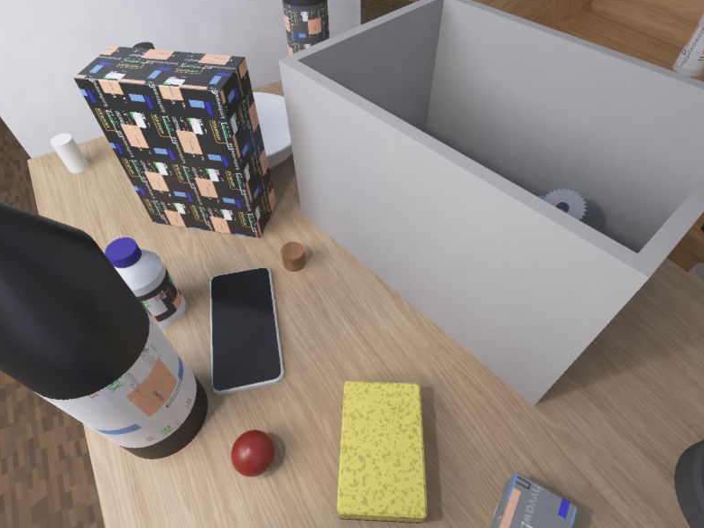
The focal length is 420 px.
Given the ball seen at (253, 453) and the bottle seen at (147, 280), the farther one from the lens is the bottle.
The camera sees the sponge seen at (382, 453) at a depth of 37 cm.
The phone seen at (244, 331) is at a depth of 48 cm.
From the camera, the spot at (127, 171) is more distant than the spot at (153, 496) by 14 cm.
